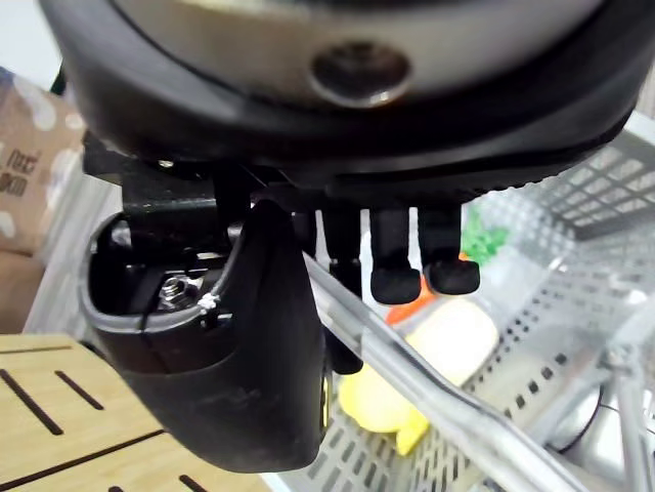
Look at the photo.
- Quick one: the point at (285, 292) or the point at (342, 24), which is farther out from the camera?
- The point at (285, 292).
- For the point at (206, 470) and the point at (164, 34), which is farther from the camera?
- The point at (206, 470).
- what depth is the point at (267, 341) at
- 62 mm.
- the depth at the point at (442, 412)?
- 112 mm.
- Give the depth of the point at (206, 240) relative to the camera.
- 63 mm.
